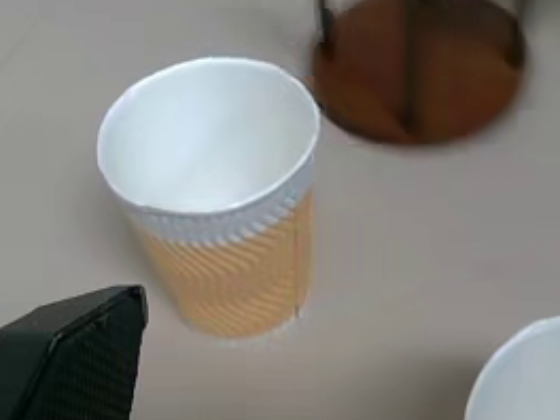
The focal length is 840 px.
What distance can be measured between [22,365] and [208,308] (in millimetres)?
226

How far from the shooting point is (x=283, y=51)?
421 mm

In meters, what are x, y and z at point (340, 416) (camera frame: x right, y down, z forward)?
(0.021, 0.073, 0.290)

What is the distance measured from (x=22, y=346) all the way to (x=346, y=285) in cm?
25.5

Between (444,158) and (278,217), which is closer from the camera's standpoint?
(278,217)

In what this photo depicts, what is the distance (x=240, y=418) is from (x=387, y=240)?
0.313 ft

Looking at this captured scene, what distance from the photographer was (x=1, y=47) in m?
0.456

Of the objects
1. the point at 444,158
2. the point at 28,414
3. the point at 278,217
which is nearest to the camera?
the point at 28,414

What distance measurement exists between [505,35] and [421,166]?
0.287 feet

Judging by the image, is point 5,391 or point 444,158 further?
point 444,158

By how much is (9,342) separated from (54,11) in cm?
42.3

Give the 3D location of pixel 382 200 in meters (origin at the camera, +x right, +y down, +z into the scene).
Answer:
(0.044, -0.003, 0.352)

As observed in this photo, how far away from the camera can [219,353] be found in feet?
1.030

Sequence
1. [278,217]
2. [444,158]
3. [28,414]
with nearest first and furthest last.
[28,414] → [278,217] → [444,158]

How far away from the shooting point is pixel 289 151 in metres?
0.294

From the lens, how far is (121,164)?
283 mm

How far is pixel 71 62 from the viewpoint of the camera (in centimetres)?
43.9

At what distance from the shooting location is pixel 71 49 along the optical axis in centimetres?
44.6

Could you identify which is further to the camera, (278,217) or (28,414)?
(278,217)

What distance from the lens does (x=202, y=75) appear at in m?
0.298

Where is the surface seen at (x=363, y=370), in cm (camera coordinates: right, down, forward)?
(3.1, 5.9, 30.1)

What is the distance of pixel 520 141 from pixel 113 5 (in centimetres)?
23.8

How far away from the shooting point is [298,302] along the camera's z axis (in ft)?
1.039
